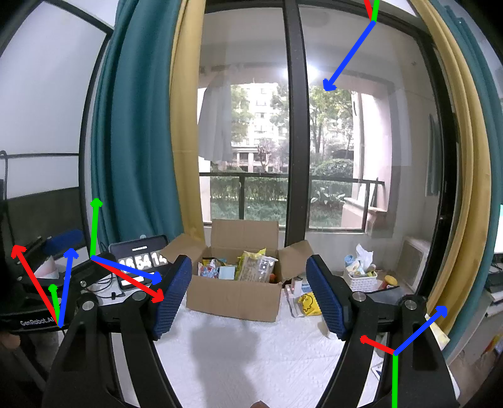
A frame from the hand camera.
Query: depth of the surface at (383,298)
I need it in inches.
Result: Roughly 17.4 inches.
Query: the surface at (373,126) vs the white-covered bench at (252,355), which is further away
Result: Farther: the surface at (373,126)
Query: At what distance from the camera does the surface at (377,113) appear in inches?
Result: 26.7 inches, roughly.
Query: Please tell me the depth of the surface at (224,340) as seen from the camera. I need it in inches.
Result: About 15.1 inches.
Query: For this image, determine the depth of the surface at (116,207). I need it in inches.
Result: It's 25.8 inches away.
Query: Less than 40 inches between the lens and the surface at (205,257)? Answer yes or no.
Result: yes
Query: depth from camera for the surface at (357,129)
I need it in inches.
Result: I'd estimate 27.7 inches.
